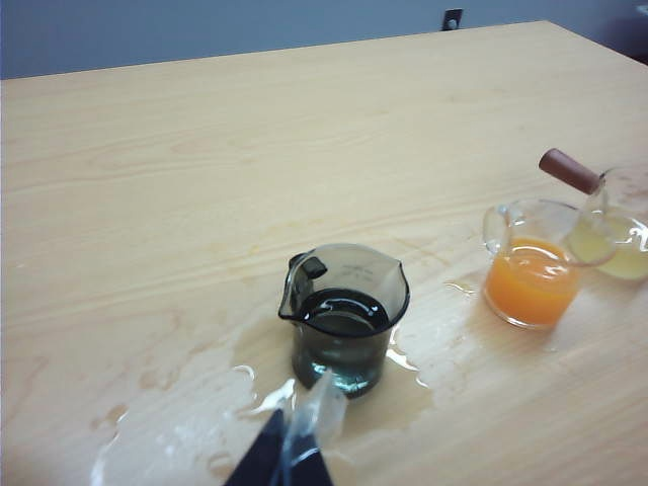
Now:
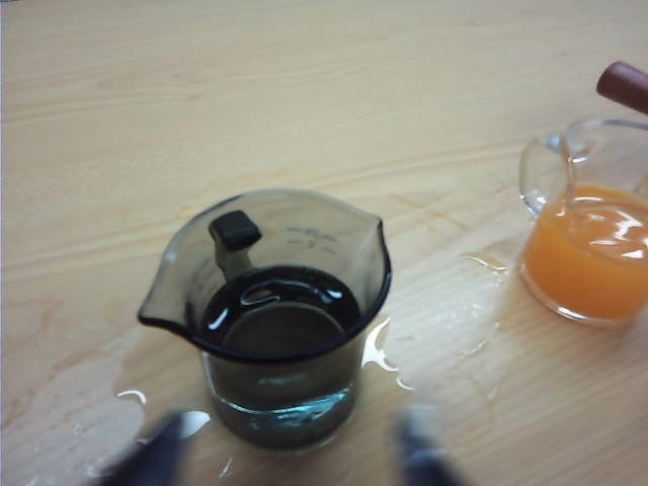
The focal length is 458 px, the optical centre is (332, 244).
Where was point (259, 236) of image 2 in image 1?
[325, 270]
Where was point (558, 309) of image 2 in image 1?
[507, 318]
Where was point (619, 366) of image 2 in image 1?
[544, 354]
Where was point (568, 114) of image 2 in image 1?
[522, 179]
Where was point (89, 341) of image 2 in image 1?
[209, 336]
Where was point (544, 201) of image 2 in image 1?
[499, 247]
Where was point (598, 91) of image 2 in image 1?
[540, 167]
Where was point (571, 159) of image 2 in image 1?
[514, 222]
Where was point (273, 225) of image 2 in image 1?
[334, 264]
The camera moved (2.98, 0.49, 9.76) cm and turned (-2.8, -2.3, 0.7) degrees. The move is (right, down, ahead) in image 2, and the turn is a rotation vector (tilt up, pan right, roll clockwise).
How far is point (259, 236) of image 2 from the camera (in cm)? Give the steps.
In image 1: (325, 270)
Lens distortion: small
Corrected for the turn = (325, 270) rotated by (2.8, 2.3, -0.7) degrees = (344, 248)
Disparity in x = 344 − 259 = 85 px
Pixels from centre = 344 − 332 = 12 px
Depth = (focal length × move right − pixels from centre × move ahead) / disparity = (458 × 2.98 − 12 × 9.76) / 85 = (1364.84 − 117.12) / 85 = 1247.72 / 85 = 14.7 cm
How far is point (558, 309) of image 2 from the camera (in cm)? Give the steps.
In image 1: (507, 318)
Lens distortion: small
Corrected for the turn = (507, 318) rotated by (2.8, 2.3, -0.7) degrees = (528, 294)
Disparity in x = 528 − 558 = -30 px
Pixels from centre = 528 − 332 = 196 px
Depth = (focal length × move right − pixels from centre × move ahead) / disparity = (458 × 2.98 − 196 × 9.76) / (-30) = (1364.84 − 1912.96) / (-30) = -548.12 / (-30) = 18.3 cm
